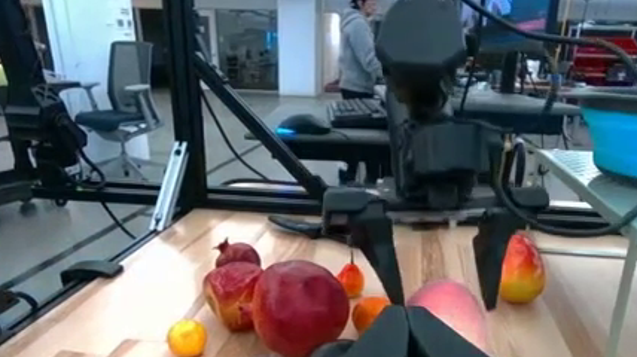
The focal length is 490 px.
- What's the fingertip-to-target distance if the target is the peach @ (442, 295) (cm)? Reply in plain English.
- The distance from the fingertips to the peach @ (442, 295) is 26.5 centimetres.
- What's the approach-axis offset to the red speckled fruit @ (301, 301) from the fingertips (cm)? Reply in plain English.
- Moving straight along its axis, the tool tip reaches the level of the red speckled fruit @ (301, 301) after 24.5 centimetres.
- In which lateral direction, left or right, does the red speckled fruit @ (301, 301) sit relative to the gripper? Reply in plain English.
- Relative to my fingers, the red speckled fruit @ (301, 301) is on my left.
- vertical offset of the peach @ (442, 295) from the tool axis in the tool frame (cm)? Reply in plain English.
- In the gripper's own frame, the vertical correction needed to align with the peach @ (442, 295) is 11.0 centimetres down.
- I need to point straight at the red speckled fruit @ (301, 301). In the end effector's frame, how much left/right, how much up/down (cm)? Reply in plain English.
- The sideways and vertical offset from the gripper's axis to the red speckled fruit @ (301, 301) is 5.7 centimetres left and 11.9 centimetres down.
